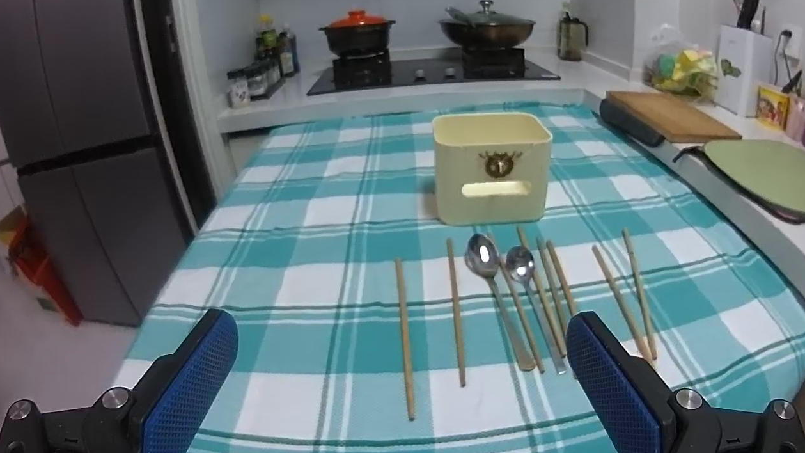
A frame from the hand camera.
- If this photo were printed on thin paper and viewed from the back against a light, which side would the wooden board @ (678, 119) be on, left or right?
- left
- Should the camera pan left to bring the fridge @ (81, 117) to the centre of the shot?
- yes
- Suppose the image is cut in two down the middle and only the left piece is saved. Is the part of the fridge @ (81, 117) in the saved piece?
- yes
